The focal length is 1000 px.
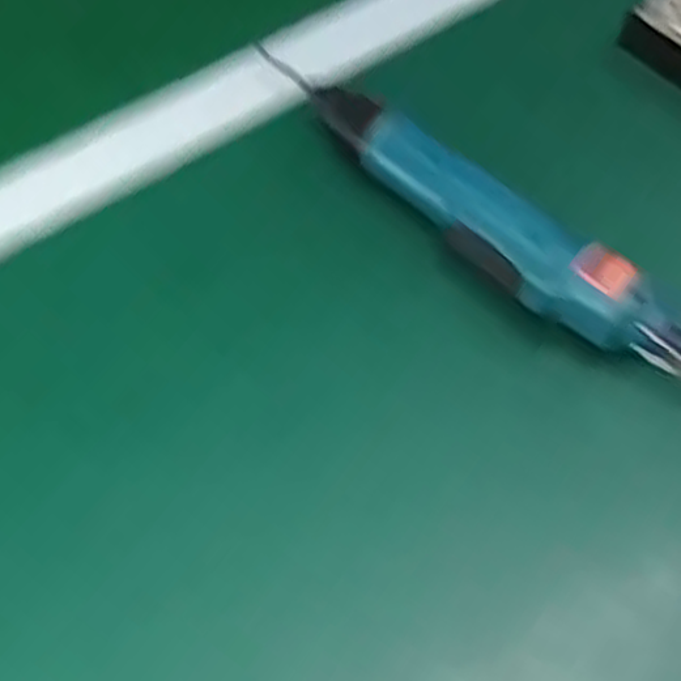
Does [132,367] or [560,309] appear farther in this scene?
[132,367]

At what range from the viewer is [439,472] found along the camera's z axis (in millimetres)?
487

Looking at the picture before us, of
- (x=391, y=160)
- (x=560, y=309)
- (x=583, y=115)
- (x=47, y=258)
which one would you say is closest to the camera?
(x=560, y=309)

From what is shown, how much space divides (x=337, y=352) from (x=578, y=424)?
0.123 meters

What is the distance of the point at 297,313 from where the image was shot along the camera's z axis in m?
0.491

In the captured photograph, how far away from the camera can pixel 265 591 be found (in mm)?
532

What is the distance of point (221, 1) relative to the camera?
3.904 feet

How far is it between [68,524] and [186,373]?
4.11 inches

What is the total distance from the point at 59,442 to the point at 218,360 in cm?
9.9

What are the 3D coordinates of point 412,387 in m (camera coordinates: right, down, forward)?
(0.035, 0.022, 0.479)

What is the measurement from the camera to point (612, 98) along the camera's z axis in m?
0.561

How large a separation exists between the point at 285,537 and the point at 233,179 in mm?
186

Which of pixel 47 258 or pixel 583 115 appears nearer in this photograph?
pixel 47 258

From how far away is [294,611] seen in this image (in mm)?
529

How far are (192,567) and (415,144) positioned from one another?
25.1 centimetres

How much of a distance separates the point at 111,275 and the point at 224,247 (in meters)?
0.064

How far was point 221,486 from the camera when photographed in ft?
1.751

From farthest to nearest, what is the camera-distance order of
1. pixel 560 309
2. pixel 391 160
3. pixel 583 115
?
pixel 583 115 → pixel 391 160 → pixel 560 309

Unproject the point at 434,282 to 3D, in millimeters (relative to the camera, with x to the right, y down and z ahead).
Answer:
(42, -26, 449)

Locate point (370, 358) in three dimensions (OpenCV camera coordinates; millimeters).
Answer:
(15, 9, 483)

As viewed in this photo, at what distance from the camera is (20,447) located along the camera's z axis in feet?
1.788

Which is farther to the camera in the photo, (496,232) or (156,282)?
(156,282)

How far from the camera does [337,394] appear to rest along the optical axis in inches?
19.59
